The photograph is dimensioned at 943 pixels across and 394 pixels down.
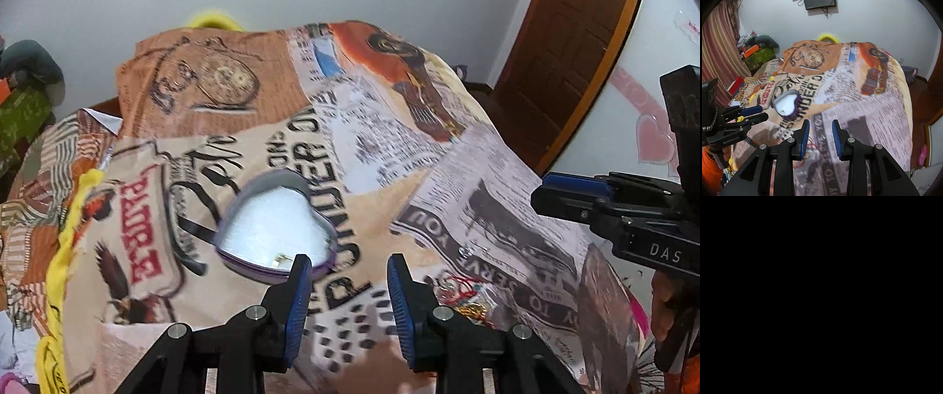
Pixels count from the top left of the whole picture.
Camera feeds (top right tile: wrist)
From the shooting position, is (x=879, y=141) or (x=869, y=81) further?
(x=869, y=81)

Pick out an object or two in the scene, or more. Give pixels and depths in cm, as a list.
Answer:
- printed bedspread (852, 96): 26.6 cm
- heart-shaped box (787, 103): 29.4 cm

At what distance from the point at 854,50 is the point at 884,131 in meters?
0.591

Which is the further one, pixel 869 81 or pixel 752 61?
pixel 752 61

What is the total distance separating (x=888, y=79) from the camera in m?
0.365

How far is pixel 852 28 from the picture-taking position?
0.924 meters

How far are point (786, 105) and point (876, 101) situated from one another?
0.291 m

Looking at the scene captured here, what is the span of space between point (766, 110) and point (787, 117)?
0.396ft

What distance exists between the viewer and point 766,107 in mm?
322

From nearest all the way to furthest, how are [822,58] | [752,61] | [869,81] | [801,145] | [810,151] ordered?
[801,145], [810,151], [869,81], [822,58], [752,61]

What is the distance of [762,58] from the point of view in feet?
4.116

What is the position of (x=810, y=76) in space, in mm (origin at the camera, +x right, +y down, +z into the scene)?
(-45, -113, 452)

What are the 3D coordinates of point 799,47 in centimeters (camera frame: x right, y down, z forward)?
(-13.1, -34.4, 54.3)

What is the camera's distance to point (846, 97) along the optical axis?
0.261 meters

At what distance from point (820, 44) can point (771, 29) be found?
1.275m

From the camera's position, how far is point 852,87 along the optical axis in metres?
0.306

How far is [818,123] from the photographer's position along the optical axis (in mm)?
219

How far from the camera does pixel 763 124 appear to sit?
277mm
